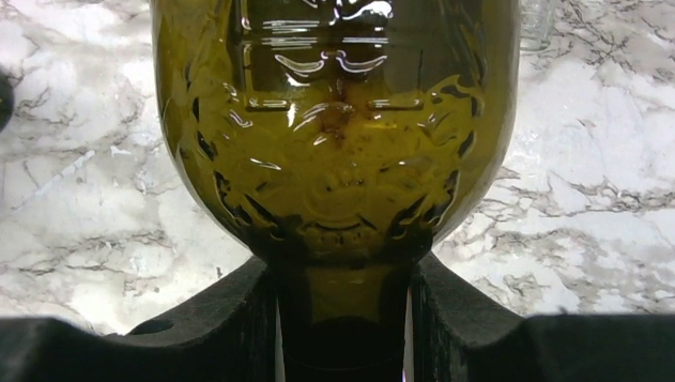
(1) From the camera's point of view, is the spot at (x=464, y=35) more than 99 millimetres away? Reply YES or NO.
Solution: NO.
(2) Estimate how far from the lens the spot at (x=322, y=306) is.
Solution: 96 millimetres.
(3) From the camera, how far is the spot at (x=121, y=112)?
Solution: 387 millimetres.
